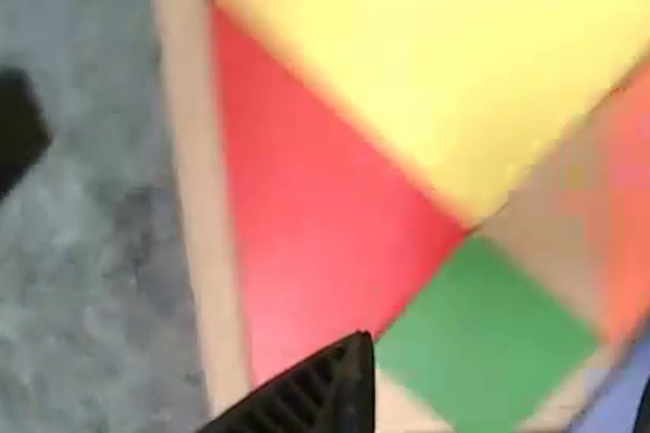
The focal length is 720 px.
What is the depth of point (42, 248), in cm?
16.3
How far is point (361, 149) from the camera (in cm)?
14.3
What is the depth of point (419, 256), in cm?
14.7
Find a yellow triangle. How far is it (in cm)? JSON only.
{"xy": [460, 61], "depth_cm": 13.7}
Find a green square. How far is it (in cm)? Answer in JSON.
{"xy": [481, 344], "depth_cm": 15.0}
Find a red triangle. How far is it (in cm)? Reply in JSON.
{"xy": [339, 240], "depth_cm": 14.8}
